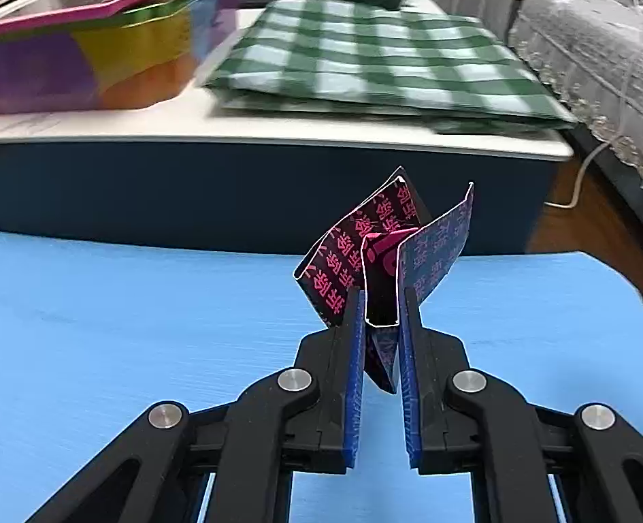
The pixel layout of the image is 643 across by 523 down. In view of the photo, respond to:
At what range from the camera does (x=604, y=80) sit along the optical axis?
2.641ft

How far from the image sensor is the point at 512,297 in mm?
290

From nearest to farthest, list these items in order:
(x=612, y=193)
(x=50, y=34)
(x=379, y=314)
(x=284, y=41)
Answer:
(x=379, y=314) → (x=50, y=34) → (x=284, y=41) → (x=612, y=193)

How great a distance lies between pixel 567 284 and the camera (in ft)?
0.975

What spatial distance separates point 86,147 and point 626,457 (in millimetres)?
323

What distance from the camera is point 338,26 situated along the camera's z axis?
386 millimetres

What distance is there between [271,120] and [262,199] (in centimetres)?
5.4

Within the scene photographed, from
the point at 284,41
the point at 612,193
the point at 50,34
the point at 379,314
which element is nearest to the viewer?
the point at 379,314

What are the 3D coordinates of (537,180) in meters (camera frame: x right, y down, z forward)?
(0.154, -0.055, 0.269)

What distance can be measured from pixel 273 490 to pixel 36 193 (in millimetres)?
342

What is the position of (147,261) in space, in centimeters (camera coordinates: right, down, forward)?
(-13.6, 0.4, 31.0)

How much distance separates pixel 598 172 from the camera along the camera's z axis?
3.155ft

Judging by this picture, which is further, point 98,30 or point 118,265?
point 118,265

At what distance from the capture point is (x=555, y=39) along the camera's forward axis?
40.26 inches

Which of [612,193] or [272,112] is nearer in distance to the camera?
[272,112]

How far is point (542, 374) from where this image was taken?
24.4cm

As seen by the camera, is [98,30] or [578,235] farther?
[578,235]

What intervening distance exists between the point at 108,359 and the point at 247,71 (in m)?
0.214

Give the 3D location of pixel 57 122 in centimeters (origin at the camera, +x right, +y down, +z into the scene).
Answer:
(-21.1, -9.6, 26.8)

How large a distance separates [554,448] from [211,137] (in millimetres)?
249

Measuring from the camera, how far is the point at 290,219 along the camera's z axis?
29.6 cm

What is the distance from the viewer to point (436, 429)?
6.8cm

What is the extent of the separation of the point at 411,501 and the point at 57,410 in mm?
217
